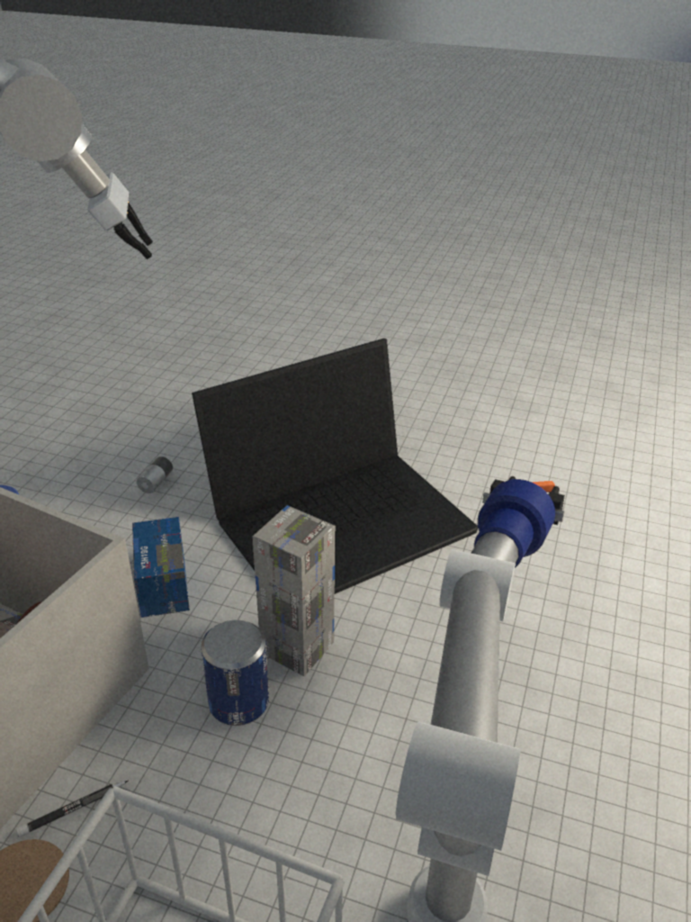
Determine whether the box at column 159, row 567 is positioned at a distance of less than 2 m from the camera.
A) No
B) Yes

B)

What's the distance to the battery at column 155, row 474 from the camera position?
A) 3.96 m
B) 2.32 m
C) 6.76 m
D) 1.36 m

D)

How far is the pen at column 66, row 809 from me, looking through this camera?
A) 0.29 m
B) 0.16 m
C) 0.90 m
D) 0.51 m

C)

What's the distance between point column 248, row 573 and the box at column 159, row 567?
A) 0.15 m
B) 0.23 m

A)

Is point column 524, row 202 more remote from the camera than point column 51, row 747?
A) No
B) Yes

B)

If I'm looking through this camera, how far away is the can at column 236, row 672?
A) 0.46 m
B) 0.94 m
C) 3.90 m
D) 1.92 m

B)

